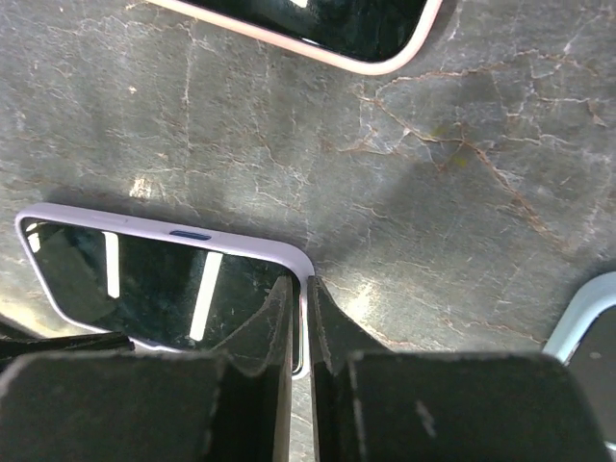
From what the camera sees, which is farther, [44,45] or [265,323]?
[44,45]

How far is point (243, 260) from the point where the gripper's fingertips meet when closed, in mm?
25

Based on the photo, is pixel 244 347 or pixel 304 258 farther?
pixel 304 258

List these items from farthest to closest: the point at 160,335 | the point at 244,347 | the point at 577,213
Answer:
the point at 160,335 > the point at 577,213 > the point at 244,347

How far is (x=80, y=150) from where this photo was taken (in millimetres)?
163

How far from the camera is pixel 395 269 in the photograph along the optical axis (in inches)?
5.68

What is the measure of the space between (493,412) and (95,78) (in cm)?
16.3

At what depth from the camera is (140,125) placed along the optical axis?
5.76 inches

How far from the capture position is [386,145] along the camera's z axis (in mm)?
120

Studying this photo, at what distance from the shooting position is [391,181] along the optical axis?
126 mm

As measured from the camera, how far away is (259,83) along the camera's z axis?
0.402 ft

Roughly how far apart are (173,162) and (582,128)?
0.450ft

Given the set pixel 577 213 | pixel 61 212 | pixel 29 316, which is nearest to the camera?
pixel 577 213

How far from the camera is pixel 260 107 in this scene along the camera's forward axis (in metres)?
0.13

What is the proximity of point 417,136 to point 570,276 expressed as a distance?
70mm

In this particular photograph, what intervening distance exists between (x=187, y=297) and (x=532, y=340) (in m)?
0.14

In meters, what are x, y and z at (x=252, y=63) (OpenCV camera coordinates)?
(-0.017, -0.054, 0.120)

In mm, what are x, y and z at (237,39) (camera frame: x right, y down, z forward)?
(-22, -60, 118)

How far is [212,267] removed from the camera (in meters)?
0.16

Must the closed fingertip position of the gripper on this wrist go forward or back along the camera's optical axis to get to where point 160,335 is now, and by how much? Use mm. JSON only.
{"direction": "forward", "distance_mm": 46}

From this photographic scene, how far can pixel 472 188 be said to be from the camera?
0.12 metres

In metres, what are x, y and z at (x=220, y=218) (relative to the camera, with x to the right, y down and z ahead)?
(-0.036, -0.006, 0.158)

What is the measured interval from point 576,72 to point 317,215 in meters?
0.09

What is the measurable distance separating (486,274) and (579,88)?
64 millimetres

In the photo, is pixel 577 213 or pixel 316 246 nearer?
pixel 577 213

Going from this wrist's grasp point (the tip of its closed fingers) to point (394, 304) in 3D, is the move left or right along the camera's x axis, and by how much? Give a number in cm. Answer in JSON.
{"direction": "right", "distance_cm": 3.8}

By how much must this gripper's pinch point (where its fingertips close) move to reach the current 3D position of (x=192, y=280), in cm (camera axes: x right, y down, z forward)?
(-4.9, 0.1, 1.8)
